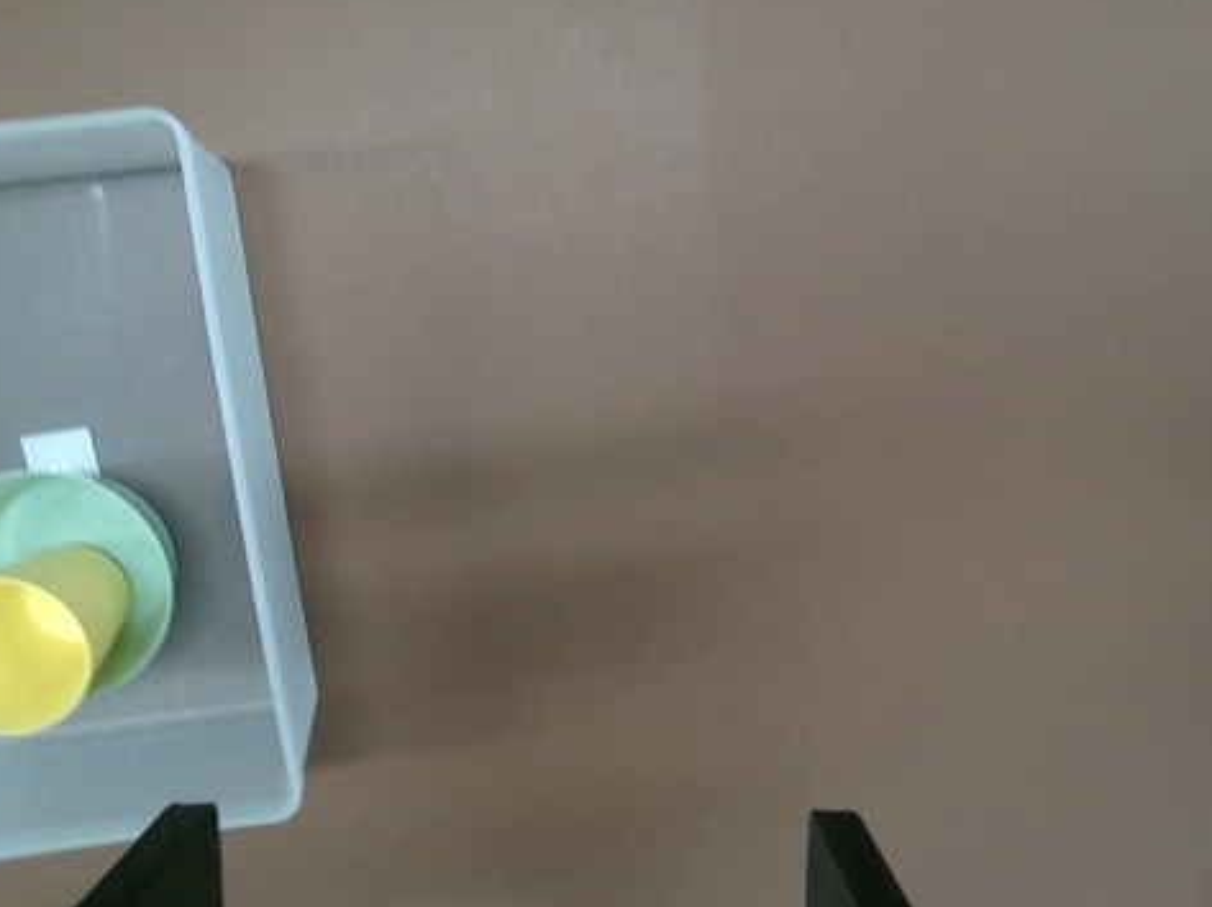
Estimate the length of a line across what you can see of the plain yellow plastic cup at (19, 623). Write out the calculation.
Physical size ≈ 7.4 cm
Opposite edges: (1, 569), (55, 724)
Apparent size = √((55 - 1)² + (724 - 569)²) = 164 px
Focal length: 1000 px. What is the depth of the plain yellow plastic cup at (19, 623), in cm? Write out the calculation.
Depth = focal length × physical size / apparent size = 1000 × 7.4 / 164 = 45.1 cm
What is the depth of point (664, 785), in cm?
59.0
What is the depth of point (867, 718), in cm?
59.3
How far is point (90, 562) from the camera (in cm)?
49.9
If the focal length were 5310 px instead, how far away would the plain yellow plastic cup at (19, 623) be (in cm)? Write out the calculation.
Depth = focal length × physical size / apparent size = 5310 × 7.4 / 164 = 239.6 cm
